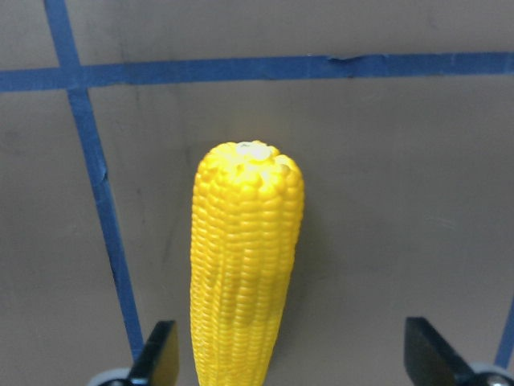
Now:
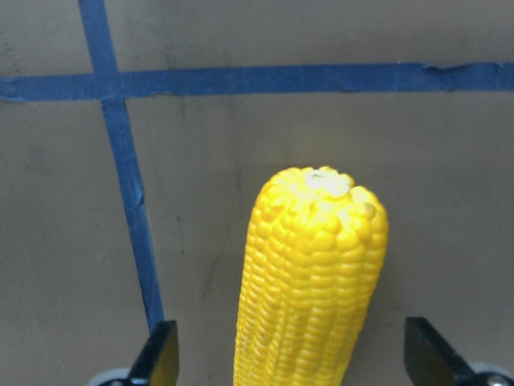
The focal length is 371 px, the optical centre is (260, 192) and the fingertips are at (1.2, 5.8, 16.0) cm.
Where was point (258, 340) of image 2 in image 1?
[206, 283]
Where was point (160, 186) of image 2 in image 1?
[121, 163]
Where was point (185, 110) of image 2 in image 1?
[139, 97]
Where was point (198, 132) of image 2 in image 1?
[151, 115]
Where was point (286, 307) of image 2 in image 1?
[224, 250]
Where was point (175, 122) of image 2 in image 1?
[131, 107]
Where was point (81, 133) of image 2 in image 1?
[50, 119]
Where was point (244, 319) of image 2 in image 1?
[194, 268]
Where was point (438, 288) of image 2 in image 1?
[360, 242]
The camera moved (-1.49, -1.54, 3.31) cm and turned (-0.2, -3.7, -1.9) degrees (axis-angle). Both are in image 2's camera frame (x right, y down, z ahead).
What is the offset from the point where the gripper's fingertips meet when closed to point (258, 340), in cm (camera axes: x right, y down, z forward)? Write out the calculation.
Match in image 1: (206, 283)
Lens distortion: small
With the camera's turn undone = (206, 283) rotated by (0.2, 3.7, 1.9) degrees = (227, 280)
Disparity in y = 280 - 340 = -60 px
Pixels from centre = 280 - 192 = 88 px
Depth = (focal length · move down - pixels from centre · move ahead) / disparity = (371 · (-1.54) - 88 · 3.31) / (-60) = (-571.34 - 291.28) / (-60) = -862.62 / (-60) = 14.4 cm
Right of the camera = (x - centre x) · depth / focal length = (258 - 260) · 14.4 / 371 = -0.1 cm
Down from the camera = (y - centre y) · depth / focal length = (340 - 192) · 14.4 / 371 = 5.7 cm
From the fingertips = (right, down, depth) - fingertips = (-0.1, 5.7, 14.4) - (1.2, 5.8, 16.0) = (-1.3, -0.1, -1.6) cm
Between the fingers? yes
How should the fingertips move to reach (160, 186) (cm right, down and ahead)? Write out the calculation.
Match in image 1: (121, 163)
Lens distortion: small
With the camera's turn undone = (121, 163) rotated by (0.2, 3.7, 1.9) degrees = (149, 158)
Disparity in y = 158 - 186 = -28 px
Pixels from centre = 158 - 192 = -34 px
Depth = (focal length · move down - pixels from centre · move ahead) / disparity = (371 · (-1.54) - (-34) · 3.31) / (-28) = (-571.34 - (-112.54)) / (-28) = -458.8 / (-28) = 16.4 cm
Right of the camera = (x - centre x) · depth / focal length = (160 - 260) · 16.4 / 371 = -4.4 cm
Down from the camera = (y - centre y) · depth / focal length = (186 - 192) · 16.4 / 371 = -0.3 cm
From the fingertips = (right, down, depth) - fingertips = (-4.4, -0.3, 16.4) - (1.2, 5.8, 16.0) = (-5.6, -6.1, 0.4) cm
Between the fingers? no
